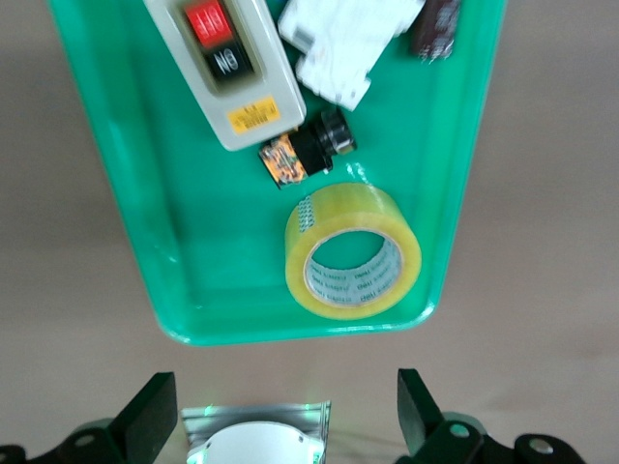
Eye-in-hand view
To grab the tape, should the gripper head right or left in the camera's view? Right.
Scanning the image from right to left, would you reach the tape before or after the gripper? Before.
